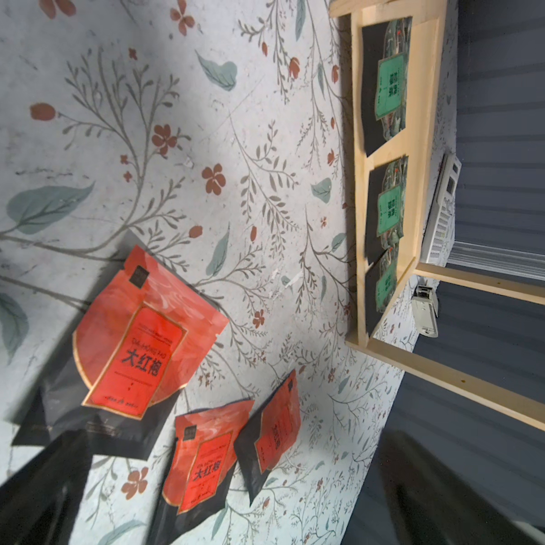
The remaining forward travel before the fingers are even with the buried red bag at (x=195, y=487) is 0.066m.
Relative to my fingers, the buried red bag at (x=195, y=487) is on my left.
To line the gripper up with the buried red bag at (x=195, y=487) in its own frame, it must move 0.135m down.
